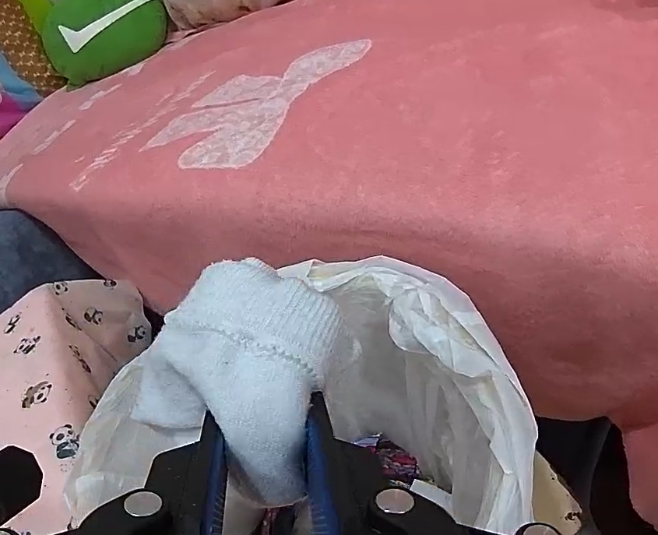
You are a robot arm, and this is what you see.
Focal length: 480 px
Prompt: By what amount is the lined trash bin seen at [454, 361] deeper than the white sock seen at [251, 369] in centimetres?
Response: 12.6 cm

Prompt: From this vantage point, how far off is the spot at pixel [171, 357] in centimetres?
Response: 11.5 cm

Prompt: From the camera, how far is the spot at pixel [488, 69] in centimetres?
Response: 39.8 cm

Prompt: Tell me the depth offset from the spot at pixel [440, 124] to the spot at pixel [286, 139]. Give it in centimetres.
Response: 6.6 cm

Prompt: Tell me how far it is between the lined trash bin seen at [454, 361] and the white sock seen at [251, 369]. Give it in centimetres.
Response: 15.1 cm

Prompt: Find the distance between the spot at pixel [607, 99] and the camera. Give it in centimetres.
Response: 30.9 cm

